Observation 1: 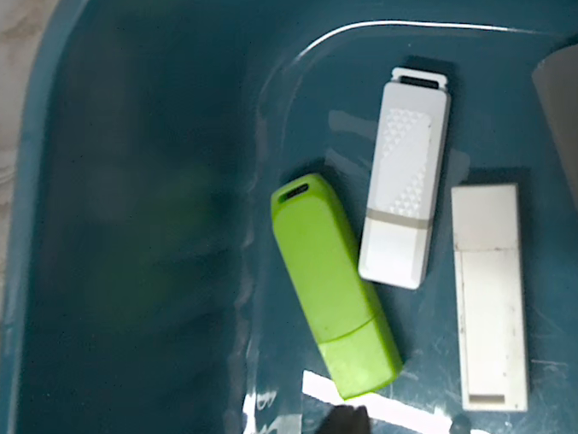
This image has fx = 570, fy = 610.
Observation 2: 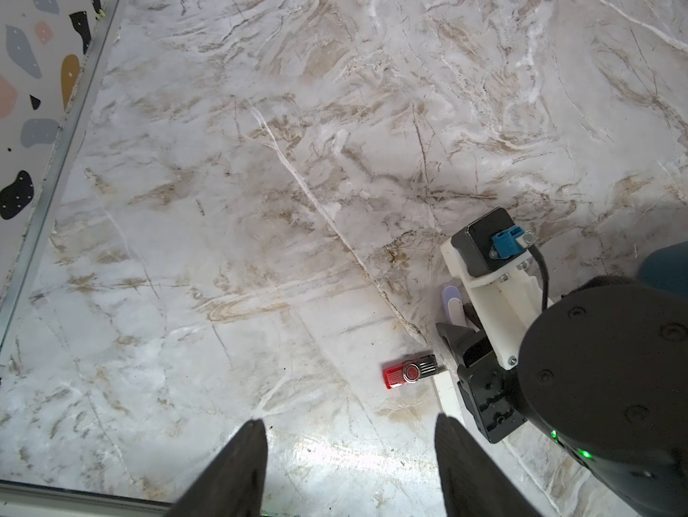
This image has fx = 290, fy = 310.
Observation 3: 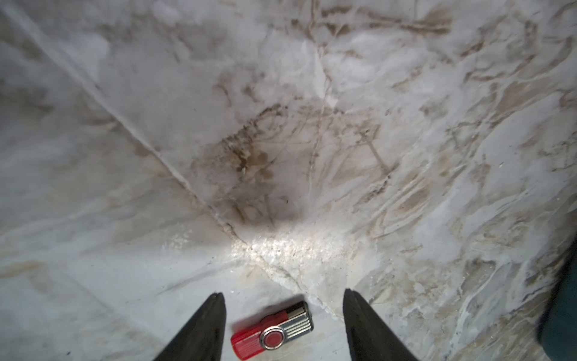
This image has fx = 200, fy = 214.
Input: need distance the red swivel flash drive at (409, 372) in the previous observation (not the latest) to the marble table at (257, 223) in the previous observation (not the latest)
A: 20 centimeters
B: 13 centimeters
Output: A
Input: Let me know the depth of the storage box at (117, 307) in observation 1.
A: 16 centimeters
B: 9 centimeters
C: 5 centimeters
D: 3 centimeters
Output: A
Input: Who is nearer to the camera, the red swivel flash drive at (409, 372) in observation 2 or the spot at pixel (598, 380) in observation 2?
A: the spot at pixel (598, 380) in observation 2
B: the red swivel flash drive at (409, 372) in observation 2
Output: A
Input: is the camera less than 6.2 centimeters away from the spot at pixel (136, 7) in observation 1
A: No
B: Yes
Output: A
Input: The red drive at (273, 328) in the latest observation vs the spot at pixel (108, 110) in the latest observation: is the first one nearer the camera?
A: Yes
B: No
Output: B
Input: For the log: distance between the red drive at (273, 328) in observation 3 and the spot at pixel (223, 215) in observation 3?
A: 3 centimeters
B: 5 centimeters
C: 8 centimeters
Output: C
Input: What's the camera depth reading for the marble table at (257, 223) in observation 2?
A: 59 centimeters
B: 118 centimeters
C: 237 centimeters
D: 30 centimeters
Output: D
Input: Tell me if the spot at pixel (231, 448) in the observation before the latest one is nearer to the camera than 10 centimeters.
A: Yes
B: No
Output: A
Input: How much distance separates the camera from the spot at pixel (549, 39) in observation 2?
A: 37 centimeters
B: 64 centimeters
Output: A
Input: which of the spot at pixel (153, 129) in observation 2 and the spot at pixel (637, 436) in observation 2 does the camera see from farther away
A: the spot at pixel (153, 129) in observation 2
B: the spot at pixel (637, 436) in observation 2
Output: A
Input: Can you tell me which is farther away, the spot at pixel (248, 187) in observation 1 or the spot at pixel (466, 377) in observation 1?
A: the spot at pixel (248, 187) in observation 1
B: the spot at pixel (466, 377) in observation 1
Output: A
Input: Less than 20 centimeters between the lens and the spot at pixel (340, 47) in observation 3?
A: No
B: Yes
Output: B
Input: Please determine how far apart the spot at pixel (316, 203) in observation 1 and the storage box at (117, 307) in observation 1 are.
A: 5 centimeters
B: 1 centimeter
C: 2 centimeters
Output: A
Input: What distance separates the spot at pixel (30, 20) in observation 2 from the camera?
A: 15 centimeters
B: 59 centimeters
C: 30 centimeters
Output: C
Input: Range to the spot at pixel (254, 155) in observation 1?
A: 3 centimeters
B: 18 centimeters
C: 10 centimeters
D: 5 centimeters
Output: B
